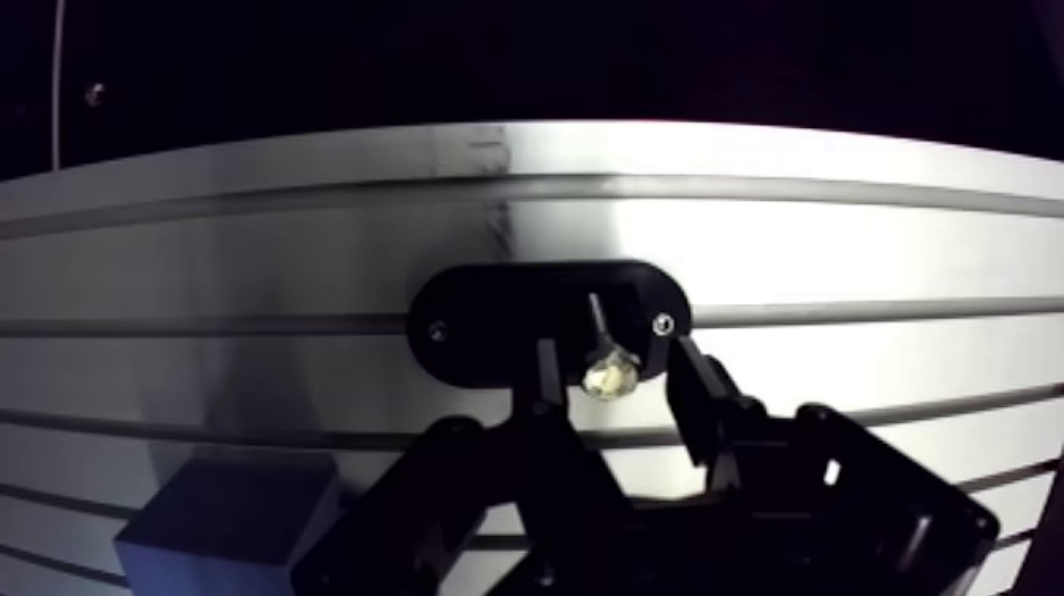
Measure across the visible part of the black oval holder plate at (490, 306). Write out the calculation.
Physical size ~ 10.3 cm
Edges: (407, 328), (690, 320)
Size in the image = sqrt((690 - 407)**2 + (328 - 320)**2) = 283 px
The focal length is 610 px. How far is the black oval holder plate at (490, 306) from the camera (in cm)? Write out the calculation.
Distance = focal length * physical size / size in the image = 610 * 10.3 / 283 = 22.2 cm
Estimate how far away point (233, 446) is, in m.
0.24
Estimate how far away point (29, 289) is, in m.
0.23
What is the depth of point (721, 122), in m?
0.21
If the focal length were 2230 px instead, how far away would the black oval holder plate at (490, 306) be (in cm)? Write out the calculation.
Distance = focal length * physical size / size in the image = 2230 * 10.3 / 283 = 81.2 cm
